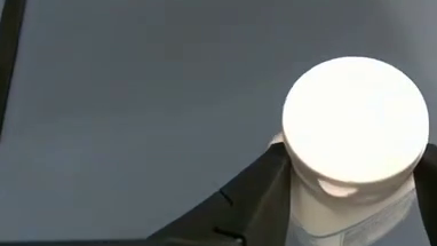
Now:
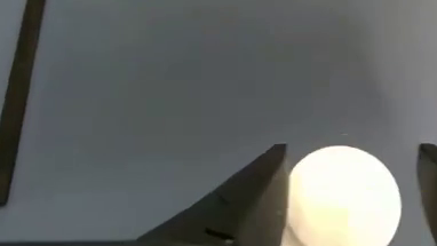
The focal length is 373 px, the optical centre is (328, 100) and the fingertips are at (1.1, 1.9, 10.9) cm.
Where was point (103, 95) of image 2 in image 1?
[97, 39]
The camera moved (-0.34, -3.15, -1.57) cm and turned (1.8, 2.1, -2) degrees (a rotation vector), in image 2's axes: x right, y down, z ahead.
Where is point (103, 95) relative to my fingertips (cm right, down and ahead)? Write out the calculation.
In image 1: (97, 39)
Lens distortion: small
With the camera's turn undone = (97, 39) rotated by (-1.8, -2.1, 2) degrees = (81, 41)
Parallax in y = 41 − 95 = -54 px
Pixels from centre = 41 − 100 = -59 px
Depth = (focal length × move down − pixels from centre × move ahead) ÷ parallax = (373 × (-3.15) − (-59) × (-1.57)) ÷ (-54) = (-1174.95 − 92.63) ÷ (-54) = -1267.58 ÷ (-54) = 23.5 cm
Right of the camera = (x − centre x) × depth ÷ focal length = (103 − 328) × 23.5 ÷ 373 = -14.2 cm
Down from the camera = (y − centre y) × depth ÷ focal length = (95 − 100) × 23.5 ÷ 373 = -0.3 cm
Offset = (right, down, depth) − fingertips = (-14.2, -0.3, 23.5) − (1.1, 1.9, 10.9) = (-15.3, -2.2, 12.6) cm
Would closing now pinch that exact spot? no
